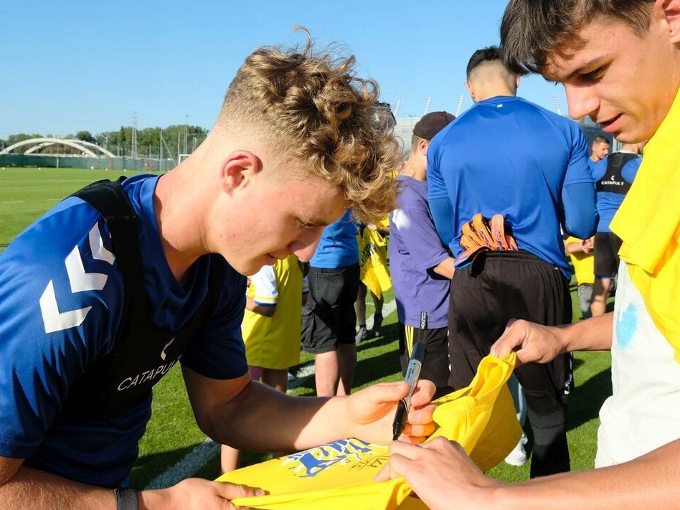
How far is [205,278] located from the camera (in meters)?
1.95

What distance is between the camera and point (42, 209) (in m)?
23.4

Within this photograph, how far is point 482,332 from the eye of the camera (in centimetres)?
393

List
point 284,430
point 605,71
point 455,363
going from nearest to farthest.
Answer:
point 605,71, point 284,430, point 455,363

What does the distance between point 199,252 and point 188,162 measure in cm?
27

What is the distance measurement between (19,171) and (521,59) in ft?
232

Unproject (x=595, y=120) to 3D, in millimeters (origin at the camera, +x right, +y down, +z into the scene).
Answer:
(680, -359, 1638)

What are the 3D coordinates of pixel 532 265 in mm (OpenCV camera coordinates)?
(1169, 65, 3768)

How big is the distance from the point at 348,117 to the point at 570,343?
1123mm

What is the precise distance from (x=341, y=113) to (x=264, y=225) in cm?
38

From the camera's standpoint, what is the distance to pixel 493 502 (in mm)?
1102

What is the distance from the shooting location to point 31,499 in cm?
145

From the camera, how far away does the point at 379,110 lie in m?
1.91

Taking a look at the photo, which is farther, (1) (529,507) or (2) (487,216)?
(2) (487,216)

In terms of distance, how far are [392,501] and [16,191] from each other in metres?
35.7

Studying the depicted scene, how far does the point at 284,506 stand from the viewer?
1568 mm

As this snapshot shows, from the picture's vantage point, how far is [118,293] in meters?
1.54

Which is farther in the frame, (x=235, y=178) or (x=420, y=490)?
(x=235, y=178)

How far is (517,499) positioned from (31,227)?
1.19 m

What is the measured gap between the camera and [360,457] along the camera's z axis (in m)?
1.94

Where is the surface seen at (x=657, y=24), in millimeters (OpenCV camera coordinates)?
(749, -543, 1440)

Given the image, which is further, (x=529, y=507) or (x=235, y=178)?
(x=235, y=178)

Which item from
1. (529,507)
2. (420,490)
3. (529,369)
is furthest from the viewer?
(529,369)
